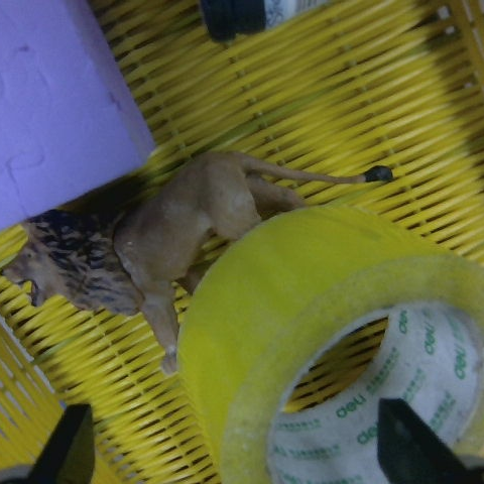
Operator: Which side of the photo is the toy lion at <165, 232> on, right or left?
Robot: left
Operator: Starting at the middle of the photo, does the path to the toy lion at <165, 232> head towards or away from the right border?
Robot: away from
